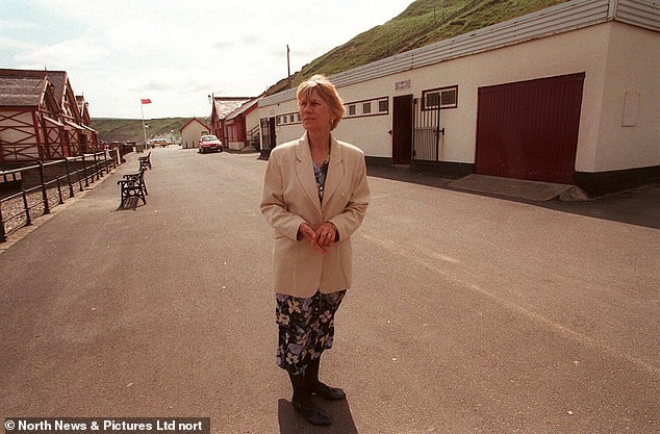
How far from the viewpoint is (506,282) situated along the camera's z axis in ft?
13.9

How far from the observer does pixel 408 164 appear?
14.8 m

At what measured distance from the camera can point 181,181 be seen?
47.7ft

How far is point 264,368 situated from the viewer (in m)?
2.84

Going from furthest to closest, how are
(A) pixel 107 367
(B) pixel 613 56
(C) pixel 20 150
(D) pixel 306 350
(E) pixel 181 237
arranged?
(C) pixel 20 150 → (B) pixel 613 56 → (E) pixel 181 237 → (A) pixel 107 367 → (D) pixel 306 350

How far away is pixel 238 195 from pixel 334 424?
29.6 ft

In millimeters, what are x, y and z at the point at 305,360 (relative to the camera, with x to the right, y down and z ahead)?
(-157, 923, 2463)

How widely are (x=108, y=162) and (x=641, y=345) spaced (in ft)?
78.9

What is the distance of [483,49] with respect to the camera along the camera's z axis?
423 inches

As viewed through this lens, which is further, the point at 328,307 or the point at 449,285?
the point at 449,285

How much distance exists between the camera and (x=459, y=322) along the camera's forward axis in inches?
134

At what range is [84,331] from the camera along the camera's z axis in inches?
136

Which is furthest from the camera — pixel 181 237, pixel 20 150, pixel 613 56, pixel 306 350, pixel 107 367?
pixel 20 150

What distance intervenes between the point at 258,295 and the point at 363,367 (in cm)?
166

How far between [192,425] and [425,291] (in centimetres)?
257

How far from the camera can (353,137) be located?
17.3 metres

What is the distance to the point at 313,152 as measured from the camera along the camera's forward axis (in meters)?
2.30

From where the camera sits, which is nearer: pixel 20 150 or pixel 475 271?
pixel 475 271

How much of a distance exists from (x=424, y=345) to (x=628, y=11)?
911cm

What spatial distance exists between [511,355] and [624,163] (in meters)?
8.42

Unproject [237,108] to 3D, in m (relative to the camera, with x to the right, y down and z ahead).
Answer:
(-10.47, -12.30, 43.56)

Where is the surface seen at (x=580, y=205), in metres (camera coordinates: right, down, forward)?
(5.15, -0.24, 7.89)

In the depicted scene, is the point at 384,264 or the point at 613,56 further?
the point at 613,56
